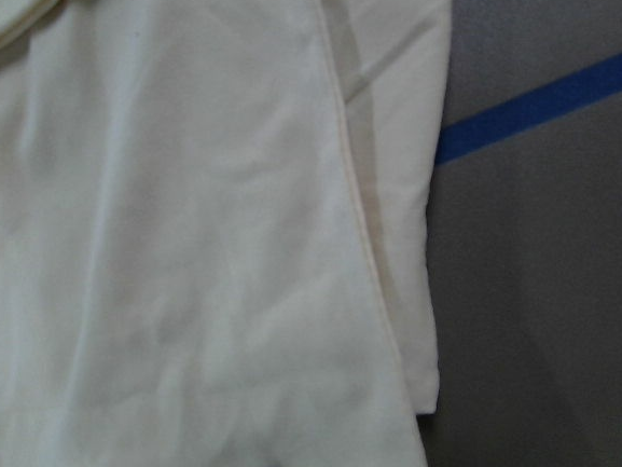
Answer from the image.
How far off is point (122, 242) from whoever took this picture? Roughly 157 mm from the viewpoint.
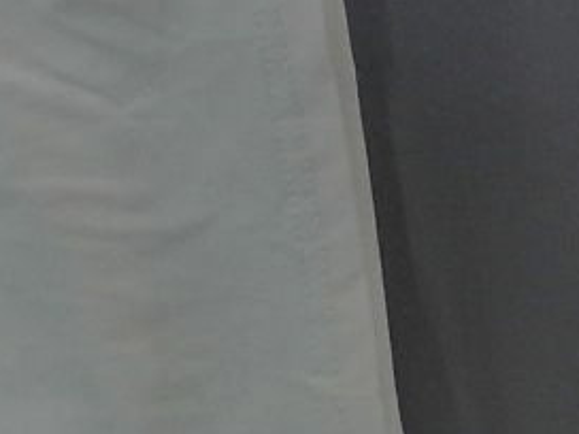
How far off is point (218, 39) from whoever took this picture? Roughly 302 mm from the viewpoint.
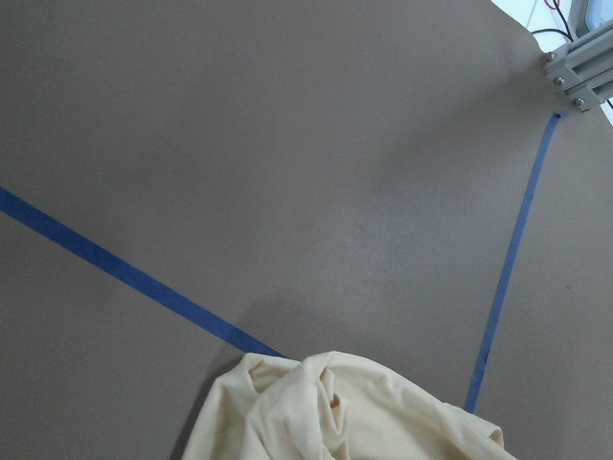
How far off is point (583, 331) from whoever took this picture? Roughly 401 mm from the viewpoint.
